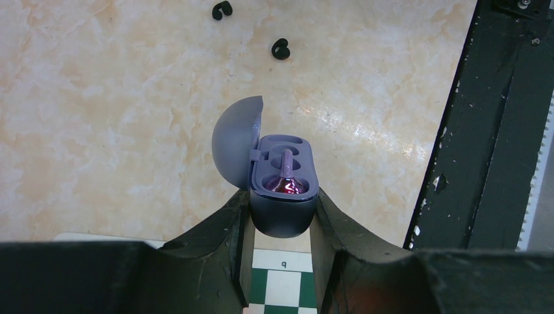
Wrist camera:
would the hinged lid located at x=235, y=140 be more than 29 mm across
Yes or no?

no

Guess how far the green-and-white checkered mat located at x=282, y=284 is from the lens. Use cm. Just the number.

31.1

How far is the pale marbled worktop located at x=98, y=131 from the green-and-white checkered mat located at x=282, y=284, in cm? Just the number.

28.1

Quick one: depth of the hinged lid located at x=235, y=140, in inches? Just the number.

4.2

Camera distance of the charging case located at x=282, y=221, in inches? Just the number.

4.2

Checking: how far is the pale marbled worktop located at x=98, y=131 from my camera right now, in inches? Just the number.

13.2

